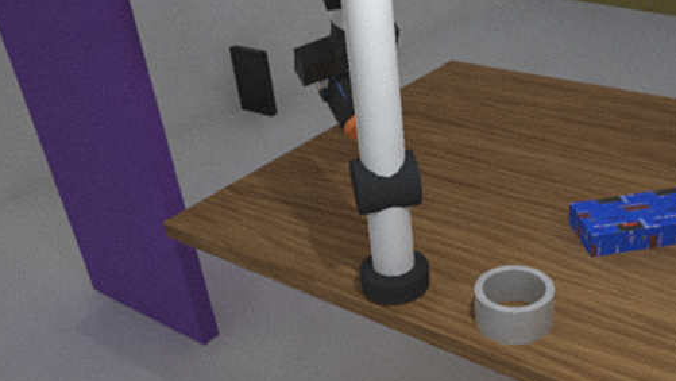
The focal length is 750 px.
[request] distance the box at (636, 222) and pixel (628, 183)
(Unit: inches) A rough figure will do. Just the number.
[reply] 7
[request] Pixel (526, 276) vs pixel (628, 183), which is nearer the lens?
[reply] pixel (526, 276)
[request] Report the depth value at the box at (636, 222). (Unit: inches) A rough figure will do. Just the number.
[reply] 39
[request] Looking at this photo, would you say pixel (656, 207) is nearer to the camera than pixel (374, 118)?
[reply] No
[request] Judging by depth only, is pixel (279, 335) nearer to the viewer than pixel (360, 38)?
[reply] No
[request] What depth would a depth sensor at the camera report for pixel (642, 200) in inches? A rough figure will do. Just the number.
[reply] 41
[request] Using depth, how far is pixel (526, 276) from pixel (374, 118) in inches? A rough figure will do. Just the number.
[reply] 11
[request] Tell me the distance between pixel (656, 207) and pixel (642, 200). (Unit: inches) A rough figure will do. Just the number.
[reply] 1
